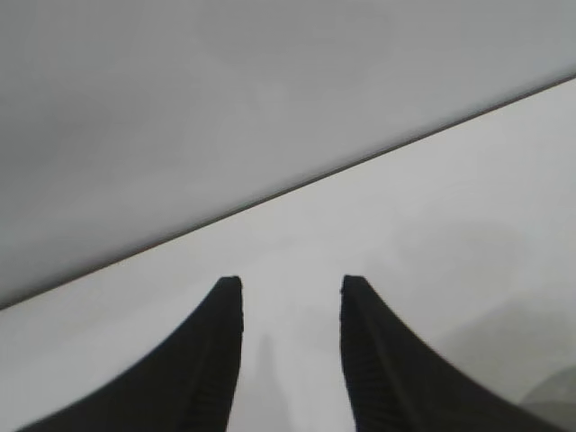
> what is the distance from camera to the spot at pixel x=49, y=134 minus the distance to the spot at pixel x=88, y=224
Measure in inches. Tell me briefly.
About -2.8 inches.
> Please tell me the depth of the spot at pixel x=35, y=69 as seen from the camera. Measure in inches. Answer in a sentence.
The camera is 7.8 inches from the spot at pixel x=35, y=69.
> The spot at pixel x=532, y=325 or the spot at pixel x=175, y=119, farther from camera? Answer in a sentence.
The spot at pixel x=532, y=325 lies farther out.
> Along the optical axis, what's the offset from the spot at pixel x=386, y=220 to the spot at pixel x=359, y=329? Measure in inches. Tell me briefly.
Something like -9.9 inches.
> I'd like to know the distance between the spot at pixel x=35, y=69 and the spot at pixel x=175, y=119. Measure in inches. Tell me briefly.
Best guess: 3.0 inches.
